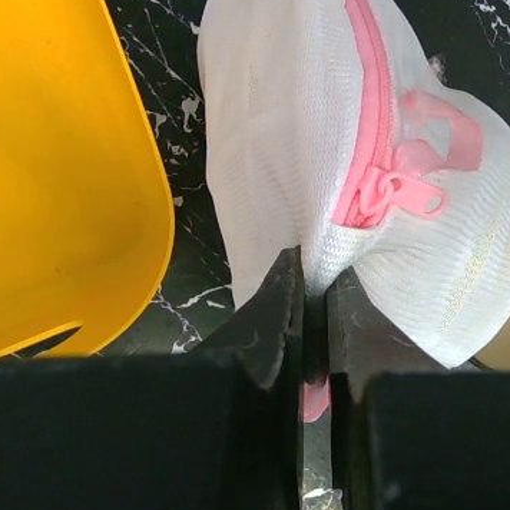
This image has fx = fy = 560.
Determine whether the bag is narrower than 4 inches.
Yes
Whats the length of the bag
Approximately 5.8 inches.
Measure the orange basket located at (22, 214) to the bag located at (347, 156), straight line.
My estimate is 10.3 inches.
